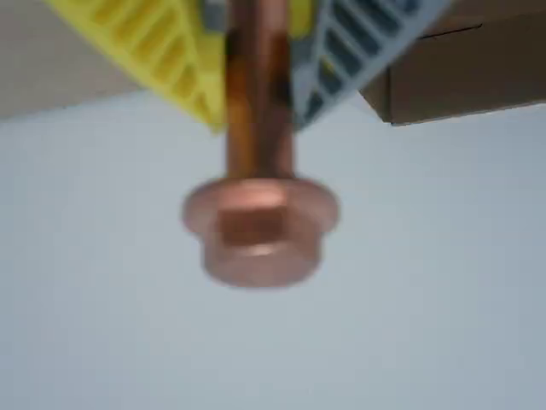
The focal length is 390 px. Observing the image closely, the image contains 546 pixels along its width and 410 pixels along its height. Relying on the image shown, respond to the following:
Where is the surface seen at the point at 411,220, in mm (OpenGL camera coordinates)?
(147, -21, -388)

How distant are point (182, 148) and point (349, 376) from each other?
286 millimetres

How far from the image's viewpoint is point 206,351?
401mm

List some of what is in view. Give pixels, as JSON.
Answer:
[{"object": "copper bolt", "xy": [260, 214]}]

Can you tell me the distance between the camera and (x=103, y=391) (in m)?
0.406

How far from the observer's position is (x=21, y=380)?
0.411 m

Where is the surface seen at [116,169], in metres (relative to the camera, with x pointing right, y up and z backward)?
(-0.153, 0.032, -0.404)

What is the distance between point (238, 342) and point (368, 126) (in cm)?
25.5

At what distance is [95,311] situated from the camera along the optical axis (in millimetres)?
409

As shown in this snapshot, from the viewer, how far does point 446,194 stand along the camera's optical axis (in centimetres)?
38.4

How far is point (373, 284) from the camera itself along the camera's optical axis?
394 millimetres

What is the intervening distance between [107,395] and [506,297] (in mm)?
420

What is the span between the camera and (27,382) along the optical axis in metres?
0.411

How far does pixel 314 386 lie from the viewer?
15.35 inches

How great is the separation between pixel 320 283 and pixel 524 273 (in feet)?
0.666
